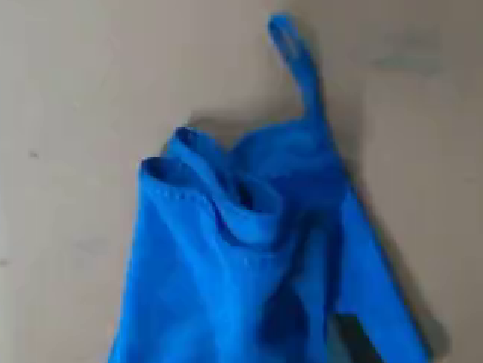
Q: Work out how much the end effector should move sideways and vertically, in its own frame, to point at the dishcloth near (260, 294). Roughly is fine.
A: 38mm to the right, then 34mm down
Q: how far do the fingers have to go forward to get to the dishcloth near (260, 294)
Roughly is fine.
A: 93mm
